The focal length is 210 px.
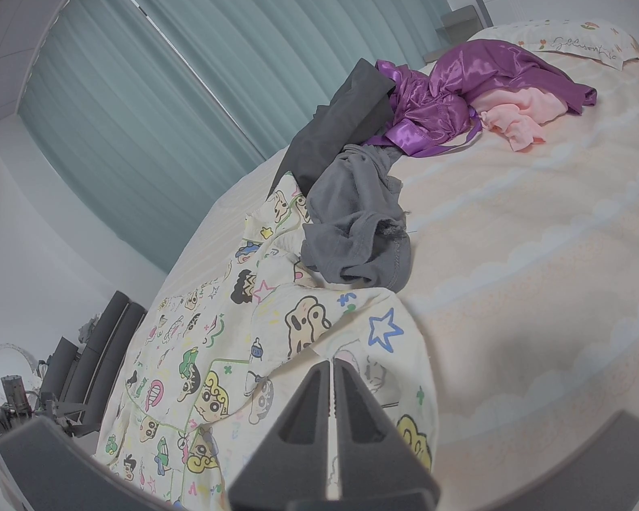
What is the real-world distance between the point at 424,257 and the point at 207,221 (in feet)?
3.249

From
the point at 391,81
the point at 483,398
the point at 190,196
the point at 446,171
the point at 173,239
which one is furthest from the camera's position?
the point at 173,239

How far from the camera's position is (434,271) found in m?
0.137

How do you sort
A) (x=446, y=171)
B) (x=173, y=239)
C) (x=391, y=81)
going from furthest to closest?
(x=173, y=239)
(x=391, y=81)
(x=446, y=171)

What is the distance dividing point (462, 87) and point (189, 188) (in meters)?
1.779

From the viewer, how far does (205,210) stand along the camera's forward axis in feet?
5.267

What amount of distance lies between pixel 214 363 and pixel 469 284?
21.7 cm

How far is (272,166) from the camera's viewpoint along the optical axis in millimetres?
835

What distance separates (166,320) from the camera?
0.381 metres

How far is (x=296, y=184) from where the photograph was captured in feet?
0.891

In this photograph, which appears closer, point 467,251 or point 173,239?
point 467,251

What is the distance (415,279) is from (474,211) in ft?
0.256

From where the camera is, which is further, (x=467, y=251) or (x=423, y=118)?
(x=423, y=118)

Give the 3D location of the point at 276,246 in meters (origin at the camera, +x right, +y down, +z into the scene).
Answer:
(-0.048, -0.010, 0.228)

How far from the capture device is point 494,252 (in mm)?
115

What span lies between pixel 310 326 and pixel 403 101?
0.340 meters

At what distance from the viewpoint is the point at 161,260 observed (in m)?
1.898

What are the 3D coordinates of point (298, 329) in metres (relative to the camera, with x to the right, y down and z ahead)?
(-0.015, 0.050, 0.139)

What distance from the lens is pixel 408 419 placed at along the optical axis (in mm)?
78

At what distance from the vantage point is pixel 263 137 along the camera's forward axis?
124.9 centimetres

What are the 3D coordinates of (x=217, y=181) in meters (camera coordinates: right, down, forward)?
(-0.766, -0.548, 1.433)

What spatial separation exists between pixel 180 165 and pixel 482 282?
180.0 cm

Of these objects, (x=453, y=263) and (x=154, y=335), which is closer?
(x=453, y=263)
